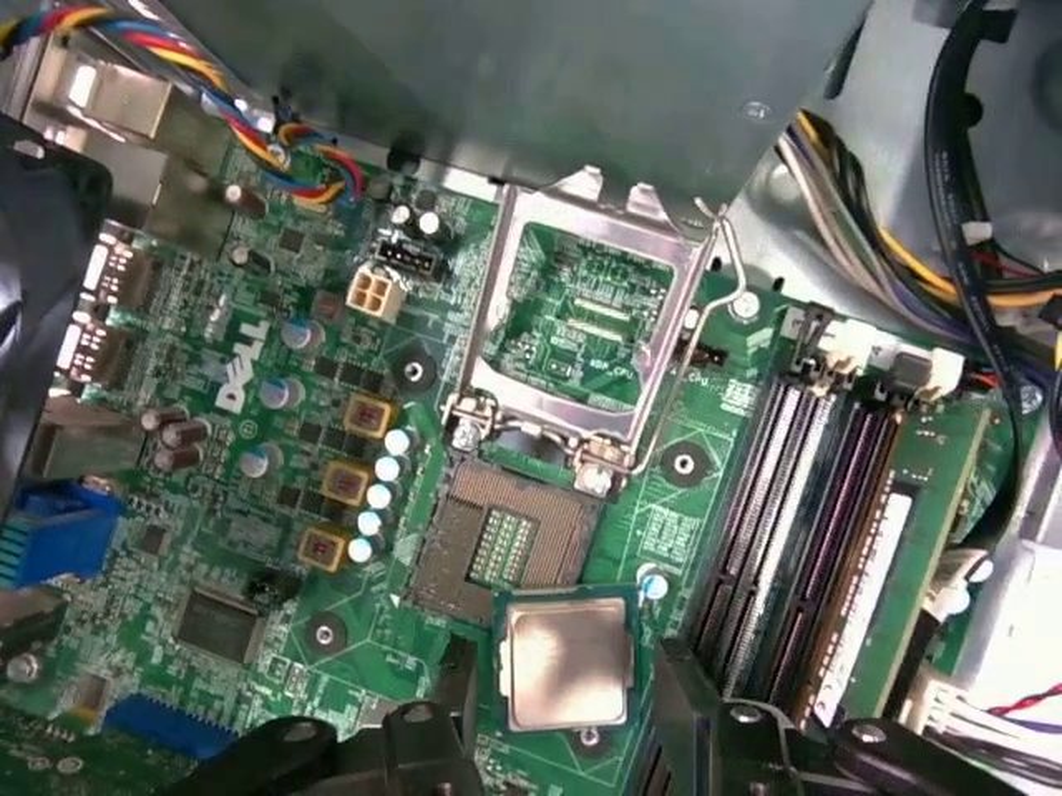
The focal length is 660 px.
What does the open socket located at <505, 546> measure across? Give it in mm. About 40 millimeters.
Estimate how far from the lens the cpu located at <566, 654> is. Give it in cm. About 16.4 centimeters.
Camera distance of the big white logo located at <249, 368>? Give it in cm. About 18.1 centimeters.
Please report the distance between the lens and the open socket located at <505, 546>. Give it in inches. About 6.8 inches.
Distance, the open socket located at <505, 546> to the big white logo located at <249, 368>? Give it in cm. About 8.6 centimeters.
